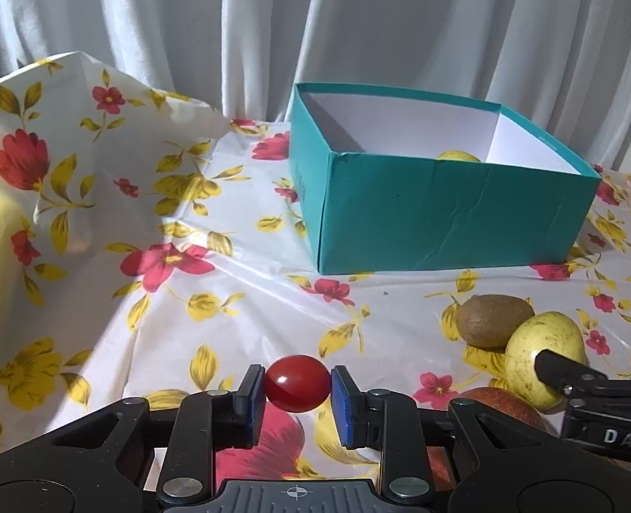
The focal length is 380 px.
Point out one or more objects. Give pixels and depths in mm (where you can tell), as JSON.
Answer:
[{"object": "floral tablecloth", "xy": [192, 262], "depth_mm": 314}, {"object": "red cherry tomato", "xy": [297, 389], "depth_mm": 131}, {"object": "yellow-green fruit", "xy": [459, 156]}]

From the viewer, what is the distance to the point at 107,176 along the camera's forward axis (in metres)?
0.358

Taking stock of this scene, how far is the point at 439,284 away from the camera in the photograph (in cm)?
32.1

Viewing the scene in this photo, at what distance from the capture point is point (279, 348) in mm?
256

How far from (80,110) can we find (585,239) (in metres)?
0.627

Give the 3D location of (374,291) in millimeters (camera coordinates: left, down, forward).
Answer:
(-48, 28, 308)

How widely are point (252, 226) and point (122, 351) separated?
174 mm

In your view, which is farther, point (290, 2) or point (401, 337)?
point (290, 2)

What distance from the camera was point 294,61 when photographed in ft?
1.691

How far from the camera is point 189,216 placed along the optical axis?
371 millimetres

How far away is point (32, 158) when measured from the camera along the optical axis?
278 mm

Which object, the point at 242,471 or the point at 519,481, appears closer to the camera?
the point at 519,481

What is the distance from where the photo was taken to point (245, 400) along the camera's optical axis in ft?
0.323

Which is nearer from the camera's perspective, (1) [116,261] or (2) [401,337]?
(2) [401,337]

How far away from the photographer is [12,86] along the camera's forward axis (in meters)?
0.246

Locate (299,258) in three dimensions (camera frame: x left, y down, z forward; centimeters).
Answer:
(1.4, 0.2, 33.1)

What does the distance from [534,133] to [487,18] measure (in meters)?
0.251

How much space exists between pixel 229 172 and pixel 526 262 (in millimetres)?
348
